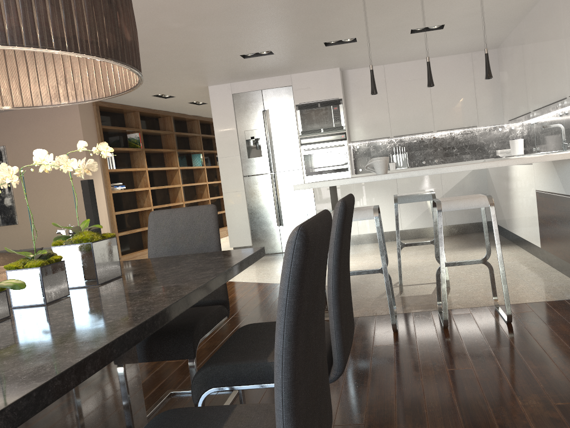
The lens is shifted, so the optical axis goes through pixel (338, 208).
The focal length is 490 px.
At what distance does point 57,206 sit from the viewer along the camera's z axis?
7.06m

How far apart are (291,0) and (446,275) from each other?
8.53 ft

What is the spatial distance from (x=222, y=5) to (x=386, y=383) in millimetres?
3181

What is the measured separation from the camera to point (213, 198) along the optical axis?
9995 mm

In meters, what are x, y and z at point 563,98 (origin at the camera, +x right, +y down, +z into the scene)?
(2.06, -1.01, 4.48)

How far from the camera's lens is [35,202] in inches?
282

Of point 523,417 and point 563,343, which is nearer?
point 523,417

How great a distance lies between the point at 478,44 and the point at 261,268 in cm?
402

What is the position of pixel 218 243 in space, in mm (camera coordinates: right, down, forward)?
(-608, 172, 2472)

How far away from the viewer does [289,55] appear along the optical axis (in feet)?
19.1

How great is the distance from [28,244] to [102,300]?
706 centimetres

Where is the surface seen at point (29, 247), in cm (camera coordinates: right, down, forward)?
(-459, 57, 727)

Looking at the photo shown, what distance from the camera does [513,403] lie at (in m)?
2.06

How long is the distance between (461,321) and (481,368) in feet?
2.45

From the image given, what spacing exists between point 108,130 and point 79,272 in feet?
21.3

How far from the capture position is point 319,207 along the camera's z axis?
699cm

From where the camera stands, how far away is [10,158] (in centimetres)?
719

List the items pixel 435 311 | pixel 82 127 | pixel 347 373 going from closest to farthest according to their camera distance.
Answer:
1. pixel 347 373
2. pixel 435 311
3. pixel 82 127

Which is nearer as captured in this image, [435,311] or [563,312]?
[563,312]

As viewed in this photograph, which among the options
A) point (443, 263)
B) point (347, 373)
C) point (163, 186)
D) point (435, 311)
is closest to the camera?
point (347, 373)

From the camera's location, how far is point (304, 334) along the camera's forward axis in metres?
0.87

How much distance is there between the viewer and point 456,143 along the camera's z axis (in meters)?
7.28

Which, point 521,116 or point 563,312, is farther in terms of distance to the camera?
point 521,116
